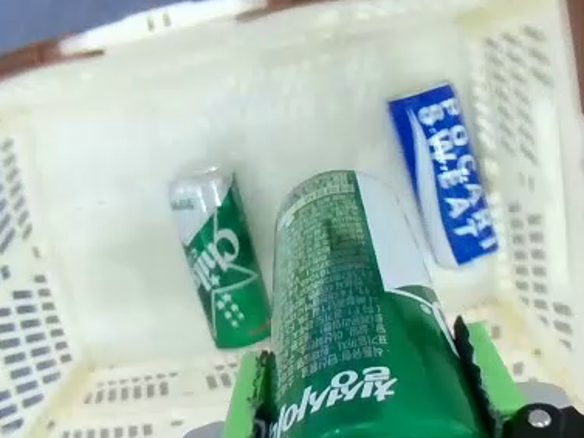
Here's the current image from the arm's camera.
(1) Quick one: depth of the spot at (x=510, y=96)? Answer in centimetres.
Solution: Roughly 33.1 cm.
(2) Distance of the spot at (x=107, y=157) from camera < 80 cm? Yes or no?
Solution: yes
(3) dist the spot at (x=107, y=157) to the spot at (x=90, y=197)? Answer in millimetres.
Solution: The distance is about 37 mm.
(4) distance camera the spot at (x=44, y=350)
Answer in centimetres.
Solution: The depth is 40.7 cm.
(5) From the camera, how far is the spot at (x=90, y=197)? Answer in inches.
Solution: Roughly 17.6 in.
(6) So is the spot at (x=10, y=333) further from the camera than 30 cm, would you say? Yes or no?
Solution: yes
